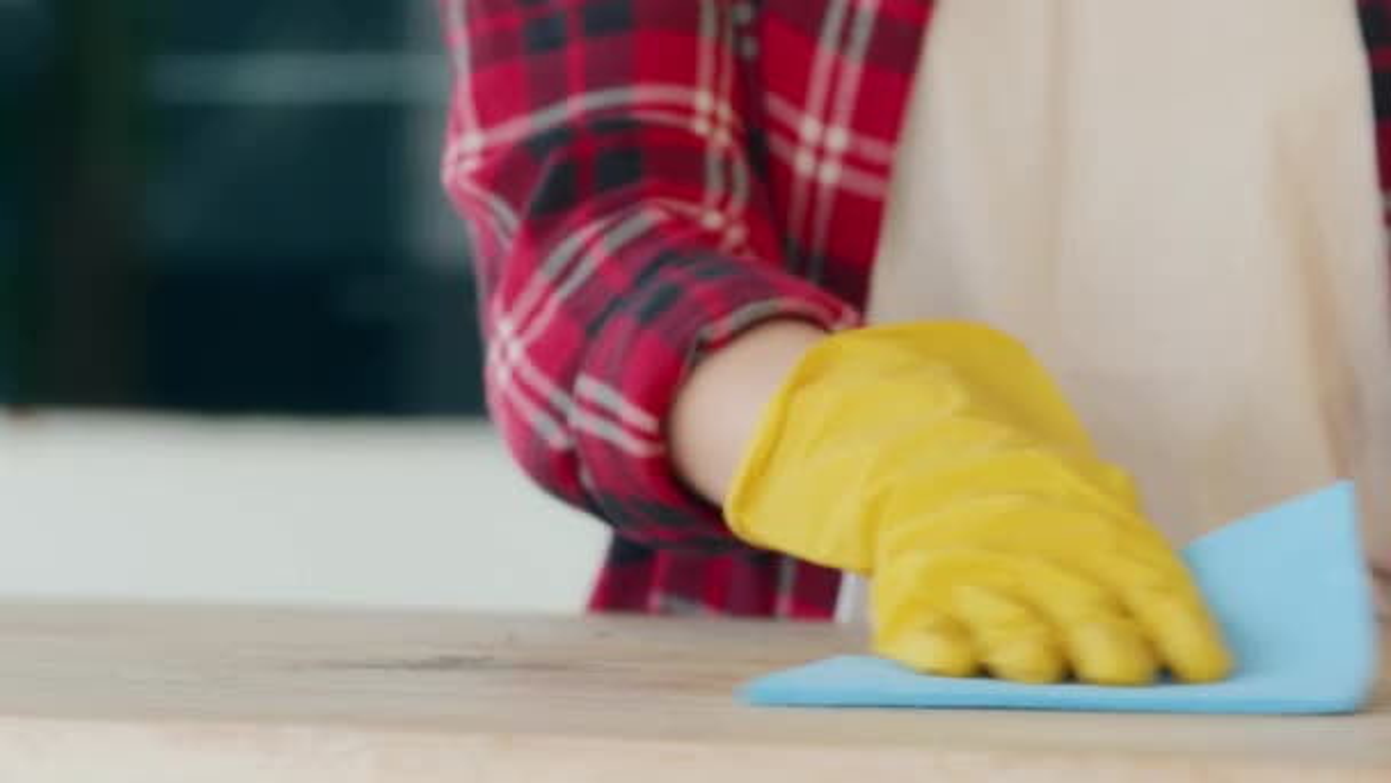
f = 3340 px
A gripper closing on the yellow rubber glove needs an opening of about 4 in.
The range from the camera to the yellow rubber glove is 43 in.
